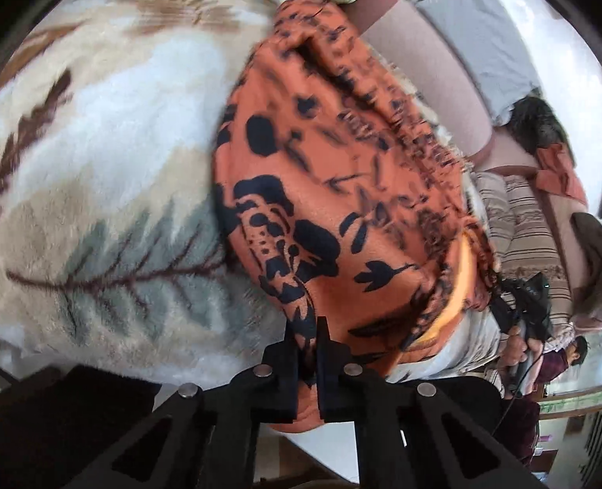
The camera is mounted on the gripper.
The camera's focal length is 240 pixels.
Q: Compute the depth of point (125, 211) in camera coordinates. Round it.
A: I'd estimate 8 centimetres.
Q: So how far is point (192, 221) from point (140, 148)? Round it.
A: Just about 5 centimetres.
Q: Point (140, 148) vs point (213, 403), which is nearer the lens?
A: Point (213, 403) is in front.
